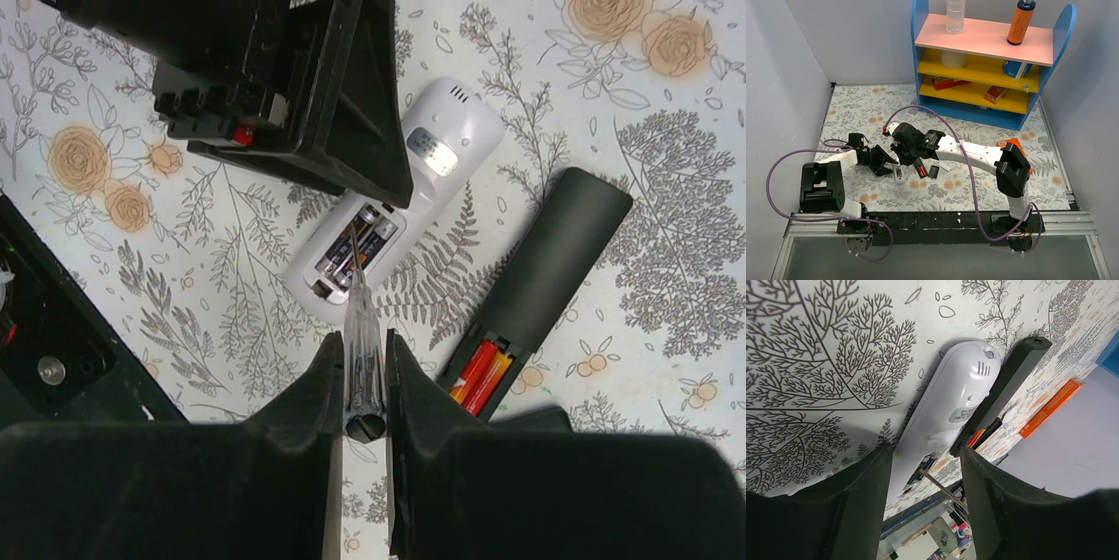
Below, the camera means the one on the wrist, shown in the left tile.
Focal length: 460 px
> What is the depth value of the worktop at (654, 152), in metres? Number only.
0.231
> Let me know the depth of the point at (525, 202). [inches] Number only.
9.6
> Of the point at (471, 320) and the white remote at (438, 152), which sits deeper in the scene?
point at (471, 320)
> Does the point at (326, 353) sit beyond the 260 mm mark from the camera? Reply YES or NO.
NO
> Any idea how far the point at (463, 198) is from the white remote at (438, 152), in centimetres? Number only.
3.3
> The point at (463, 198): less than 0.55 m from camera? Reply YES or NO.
YES
